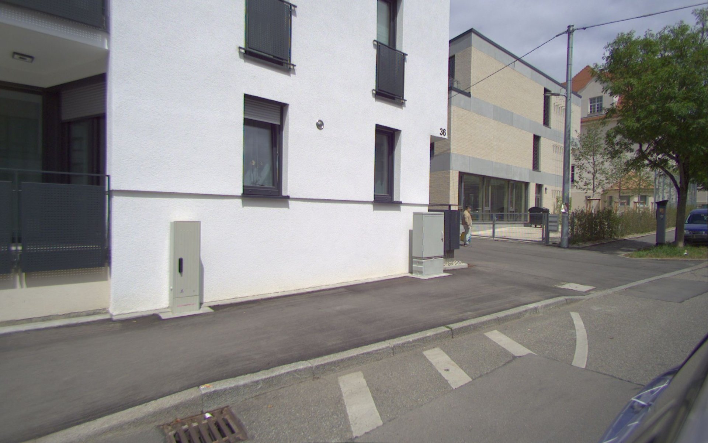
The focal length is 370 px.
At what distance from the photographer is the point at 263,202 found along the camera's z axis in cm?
609

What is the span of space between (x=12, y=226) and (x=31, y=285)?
713 mm

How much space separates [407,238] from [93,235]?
19.5 ft

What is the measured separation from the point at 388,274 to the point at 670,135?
12814 mm

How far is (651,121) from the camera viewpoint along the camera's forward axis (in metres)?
12.1

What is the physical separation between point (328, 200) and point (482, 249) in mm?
8829

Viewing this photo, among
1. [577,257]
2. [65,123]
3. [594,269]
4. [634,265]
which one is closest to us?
[65,123]

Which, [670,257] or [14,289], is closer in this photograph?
[14,289]

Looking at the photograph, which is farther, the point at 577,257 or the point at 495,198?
the point at 495,198

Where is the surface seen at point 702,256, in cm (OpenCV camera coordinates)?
(1155, 123, 1197)

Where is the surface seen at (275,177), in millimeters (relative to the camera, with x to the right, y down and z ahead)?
(-1279, -673, 6345)

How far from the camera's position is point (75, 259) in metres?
4.57

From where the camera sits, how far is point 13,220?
164 inches

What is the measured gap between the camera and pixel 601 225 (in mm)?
17455

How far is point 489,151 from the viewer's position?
23.2 meters

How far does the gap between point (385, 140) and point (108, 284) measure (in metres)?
6.01

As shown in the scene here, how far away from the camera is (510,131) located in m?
24.9

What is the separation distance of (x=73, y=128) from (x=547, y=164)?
30422mm

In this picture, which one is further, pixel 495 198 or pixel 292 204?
pixel 495 198

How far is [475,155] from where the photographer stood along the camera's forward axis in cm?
2212

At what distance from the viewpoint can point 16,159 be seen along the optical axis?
19.3 ft

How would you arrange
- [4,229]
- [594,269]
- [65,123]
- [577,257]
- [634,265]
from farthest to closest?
[577,257], [634,265], [594,269], [65,123], [4,229]

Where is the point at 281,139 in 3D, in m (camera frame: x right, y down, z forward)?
(-1.18, -1.31, 6.43)
